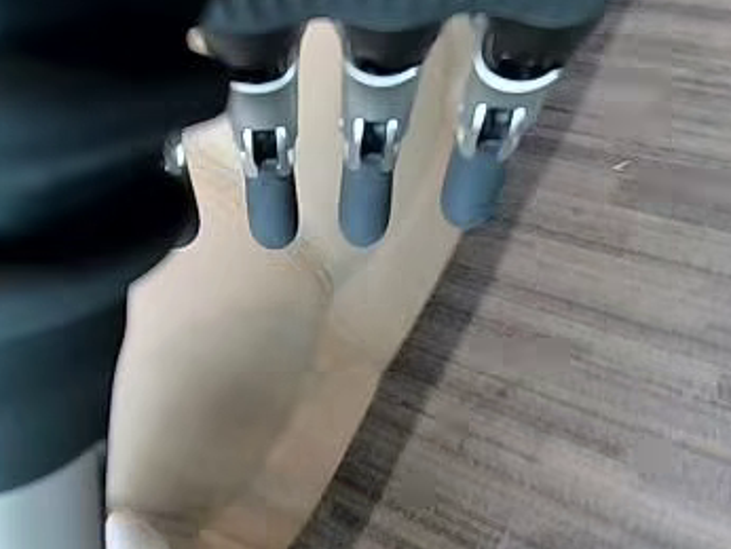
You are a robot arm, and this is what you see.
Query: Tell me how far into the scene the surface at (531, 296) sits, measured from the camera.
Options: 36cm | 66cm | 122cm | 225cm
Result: 66cm
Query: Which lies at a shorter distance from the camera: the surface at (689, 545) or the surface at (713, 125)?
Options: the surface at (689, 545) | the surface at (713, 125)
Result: the surface at (689, 545)
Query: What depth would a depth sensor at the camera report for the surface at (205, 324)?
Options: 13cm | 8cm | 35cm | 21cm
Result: 35cm
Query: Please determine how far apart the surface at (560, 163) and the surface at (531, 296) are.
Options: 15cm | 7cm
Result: 15cm
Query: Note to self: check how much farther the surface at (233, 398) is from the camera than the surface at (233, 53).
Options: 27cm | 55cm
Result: 27cm
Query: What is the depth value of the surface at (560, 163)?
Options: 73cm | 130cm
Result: 73cm
